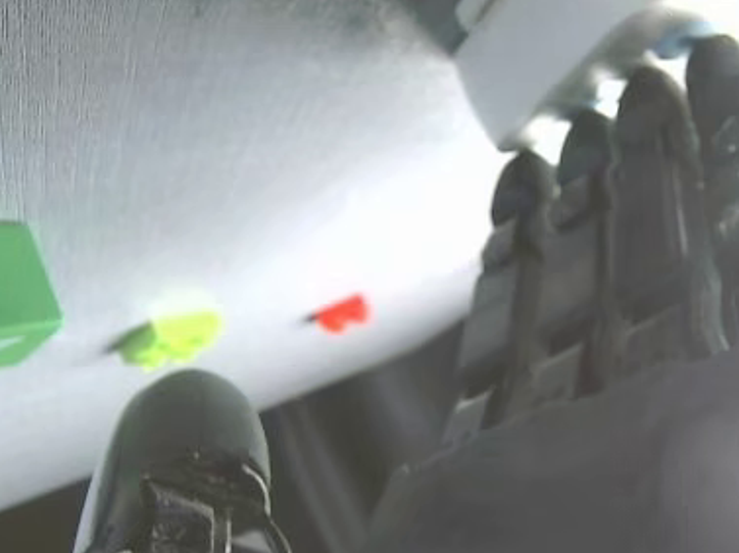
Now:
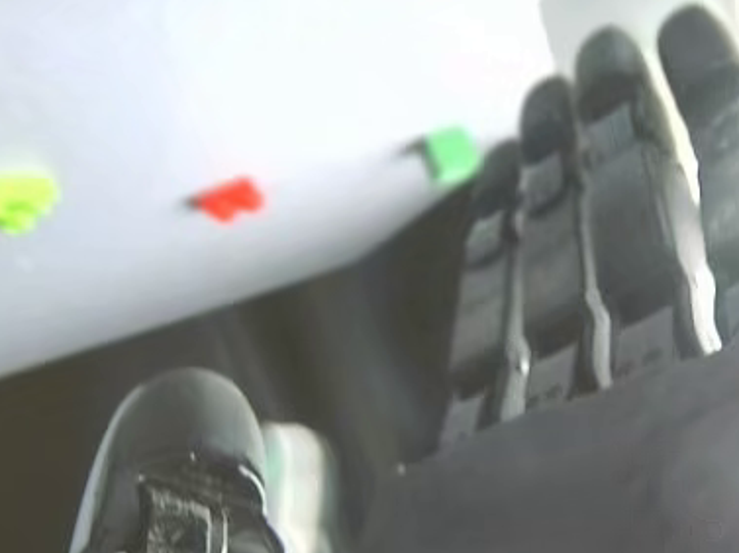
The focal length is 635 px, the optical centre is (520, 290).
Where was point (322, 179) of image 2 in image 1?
[416, 286]
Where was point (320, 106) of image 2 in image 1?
[436, 234]
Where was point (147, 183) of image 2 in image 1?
[283, 306]
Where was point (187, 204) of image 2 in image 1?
[305, 319]
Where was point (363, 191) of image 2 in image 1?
[444, 290]
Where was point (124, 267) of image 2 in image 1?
[235, 373]
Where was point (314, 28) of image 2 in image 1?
[453, 181]
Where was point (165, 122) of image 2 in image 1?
[316, 261]
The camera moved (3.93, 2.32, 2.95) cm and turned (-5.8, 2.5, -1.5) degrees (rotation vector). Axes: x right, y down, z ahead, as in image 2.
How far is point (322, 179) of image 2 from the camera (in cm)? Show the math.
Match in image 1: (416, 286)
Lens distortion: small
Without the rotation = (416, 286) rotated by (5.8, -2.5, 1.5) degrees = (388, 218)
Shift in x = 388 - 322 = 66 px
Pixels from centre = 388 - 520 = -132 px
Depth = (focal length × move right - pixels from centre × move ahead) / shift = (635 × 3.93 - (-132) × 2.95) / 66 = (2495.55 - (-389.4)) / 66 = 2884.95 / 66 = 43.7 cm
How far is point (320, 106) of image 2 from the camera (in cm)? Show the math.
Match in image 1: (436, 234)
Lens distortion: small
Without the rotation = (436, 234) rotated by (5.8, -2.5, 1.5) degrees = (409, 165)
Shift in x = 409 - 320 = 89 px
Pixels from centre = 409 - 520 = -111 px
Depth = (focal length × move right - pixels from centre × move ahead) / shift = (635 × 3.93 - (-111) × 2.95) / 89 = (2495.55 - (-327.45)) / 89 = 2823 / 89 = 31.7 cm
